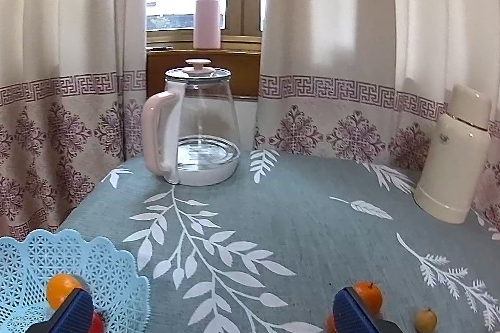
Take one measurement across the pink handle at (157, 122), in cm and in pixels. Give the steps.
True size: about 12.8 cm
Edges: (152, 173), (161, 92)
Size in pixels = sqrt((161 - 152)^2 + (173 - 92)^2) = 81 px
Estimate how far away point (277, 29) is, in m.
0.53
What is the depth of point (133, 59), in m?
0.63
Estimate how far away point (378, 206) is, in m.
0.46
